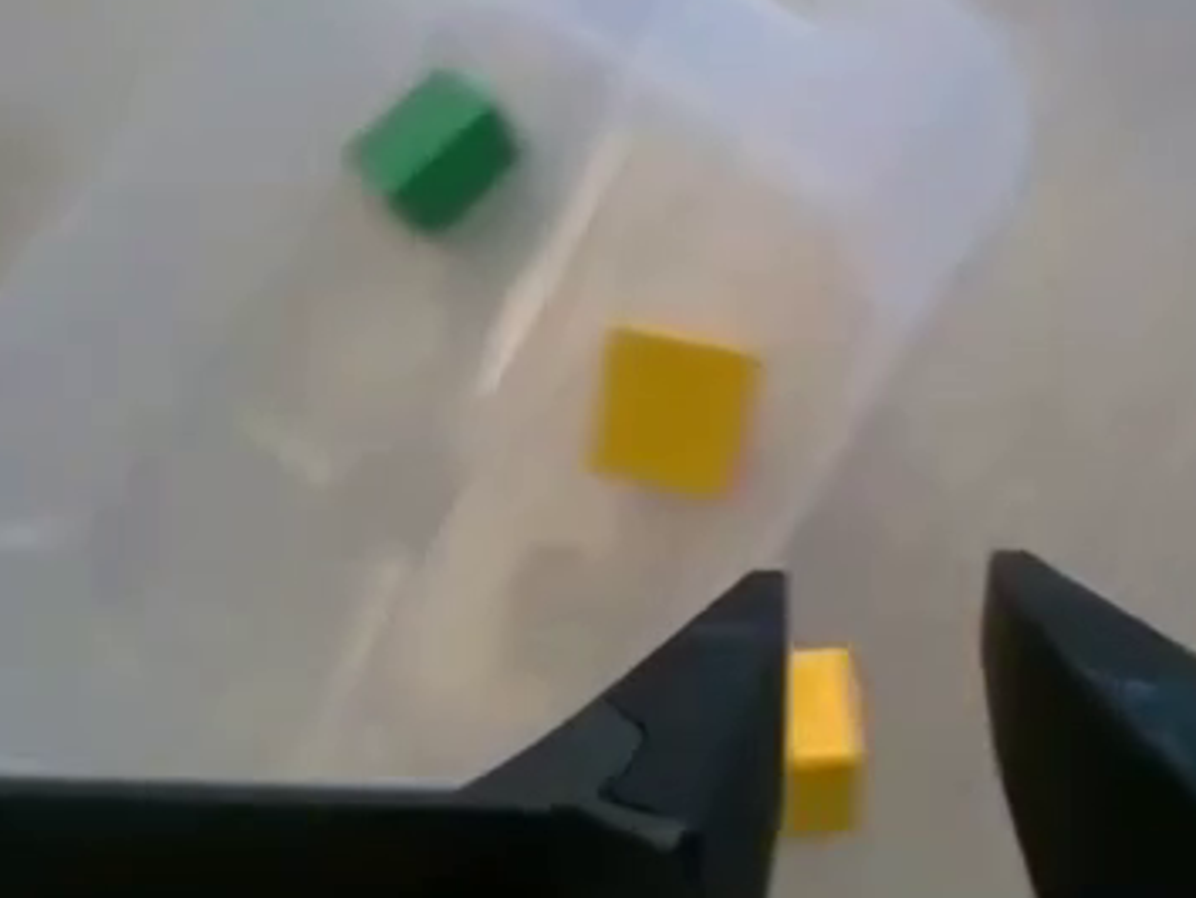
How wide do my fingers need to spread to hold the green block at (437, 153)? 0.030 m
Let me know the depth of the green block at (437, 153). 0.227 m
